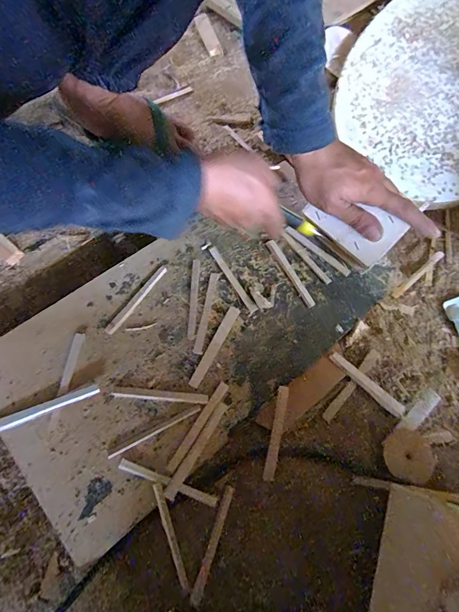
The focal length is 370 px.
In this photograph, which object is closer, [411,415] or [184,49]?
[411,415]

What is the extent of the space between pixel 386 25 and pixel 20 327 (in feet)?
2.207

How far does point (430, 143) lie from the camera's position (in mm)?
483

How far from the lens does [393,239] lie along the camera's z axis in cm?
38.0

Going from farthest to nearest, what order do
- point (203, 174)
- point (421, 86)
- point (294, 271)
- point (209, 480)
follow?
1. point (421, 86)
2. point (294, 271)
3. point (209, 480)
4. point (203, 174)

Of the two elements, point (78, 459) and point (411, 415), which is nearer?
point (78, 459)

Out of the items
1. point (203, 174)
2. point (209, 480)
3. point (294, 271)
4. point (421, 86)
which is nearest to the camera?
point (203, 174)

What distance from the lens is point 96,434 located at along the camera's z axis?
350mm

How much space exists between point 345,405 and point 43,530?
0.305m

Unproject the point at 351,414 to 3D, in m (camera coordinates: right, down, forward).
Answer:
(0.126, 0.111, 0.383)

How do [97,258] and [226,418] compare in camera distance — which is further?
[97,258]

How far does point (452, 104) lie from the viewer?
0.512m

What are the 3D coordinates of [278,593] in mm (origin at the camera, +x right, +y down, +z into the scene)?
(41, 236, 319)

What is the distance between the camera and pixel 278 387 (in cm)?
37.8

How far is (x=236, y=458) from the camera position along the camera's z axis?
35.9 centimetres

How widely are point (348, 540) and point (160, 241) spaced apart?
0.348 m

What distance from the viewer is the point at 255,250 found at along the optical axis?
0.429 m

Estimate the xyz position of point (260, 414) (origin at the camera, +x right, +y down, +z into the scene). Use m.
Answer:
(0.031, 0.106, 0.370)

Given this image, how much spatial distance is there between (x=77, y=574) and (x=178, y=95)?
0.582m

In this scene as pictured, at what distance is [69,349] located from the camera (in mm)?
373

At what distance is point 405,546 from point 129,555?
23.7 cm

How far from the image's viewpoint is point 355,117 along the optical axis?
1.598 ft

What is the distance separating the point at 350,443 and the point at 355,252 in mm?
197
